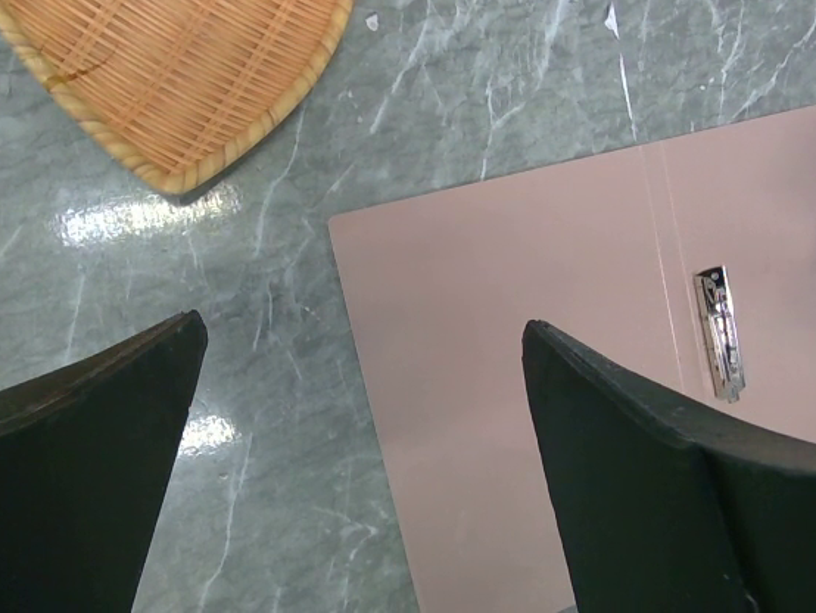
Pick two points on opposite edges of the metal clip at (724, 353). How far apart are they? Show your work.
True span ≈ 10.6 cm
Endpoints: (709, 269), (733, 401)
Span in the image = √((733 − 709)² + (401 − 269)²) = 134 px
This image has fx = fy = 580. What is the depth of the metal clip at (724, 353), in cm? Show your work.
Distance from the camera = focal length × true span ÷ span in the image = 580 × 10.6 ÷ 134 = 45.9 cm
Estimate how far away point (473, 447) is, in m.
0.384
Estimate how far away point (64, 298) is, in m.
0.313
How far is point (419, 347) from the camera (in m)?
0.371
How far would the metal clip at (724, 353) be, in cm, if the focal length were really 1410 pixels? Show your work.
Distance from the camera = focal length × true span ÷ span in the image = 1410 × 10.6 ÷ 134 = 111.5 cm
